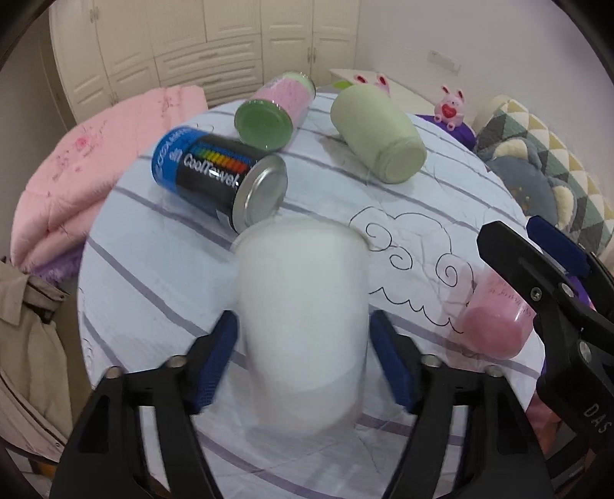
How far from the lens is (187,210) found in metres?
0.196

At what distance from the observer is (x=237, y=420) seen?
10.9 cm

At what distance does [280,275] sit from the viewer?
9.1 cm

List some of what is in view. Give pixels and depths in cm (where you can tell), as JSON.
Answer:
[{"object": "frosted white cup", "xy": [302, 318], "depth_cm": 8.9}, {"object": "pale green cup", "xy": [380, 134], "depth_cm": 19.0}, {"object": "pink quilt", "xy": [76, 173]}]

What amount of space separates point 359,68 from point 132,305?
2.160 metres

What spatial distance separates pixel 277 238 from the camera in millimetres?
92

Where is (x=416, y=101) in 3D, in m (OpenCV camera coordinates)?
(0.643, -0.847, 1.017)

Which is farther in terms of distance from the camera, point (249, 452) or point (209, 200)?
point (209, 200)

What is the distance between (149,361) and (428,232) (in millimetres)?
245

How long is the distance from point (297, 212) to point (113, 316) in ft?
0.582

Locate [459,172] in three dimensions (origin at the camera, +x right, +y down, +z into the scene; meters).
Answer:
(0.207, -0.105, 0.248)

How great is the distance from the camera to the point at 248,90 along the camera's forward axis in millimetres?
1498

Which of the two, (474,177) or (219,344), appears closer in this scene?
(219,344)

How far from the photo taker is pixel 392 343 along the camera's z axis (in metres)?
0.084

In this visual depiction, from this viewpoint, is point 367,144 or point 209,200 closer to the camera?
point 209,200

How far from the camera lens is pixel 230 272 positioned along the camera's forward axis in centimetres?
16.5

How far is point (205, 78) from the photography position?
1279mm

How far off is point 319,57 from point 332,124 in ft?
5.924
